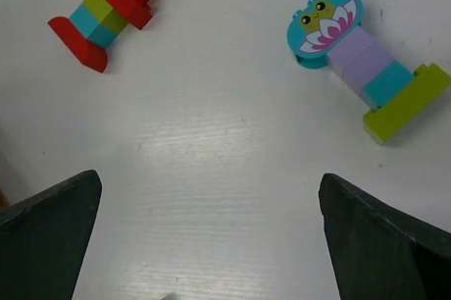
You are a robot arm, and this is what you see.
Dragging a cursor across the photo from the left edge to the right edge, which would it pass first, the teal-blue lego located at (332,14) or the lime-green brick located at (106,14)? The lime-green brick
Should I tell someone to clear more table space for the teal-blue brick located at (380,91) than for the teal-blue lego located at (332,14)? No
If this photo were printed on clear film and viewed from the back, would the teal-blue brick located at (380,91) be on the left or right of the lime-green brick located at (106,14)? Left
If you covered the half of the photo that does show the teal-blue lego located at (332,14), which half would stay visible, left or right? Left
Which way, right or left, should you tell someone standing behind the camera and facing the same way to turn so the teal-blue brick located at (380,91) is straight ahead? Right
Should I tell someone to clear more table space for the teal-blue brick located at (380,91) than for the teal-blue lego located at (332,14)? No
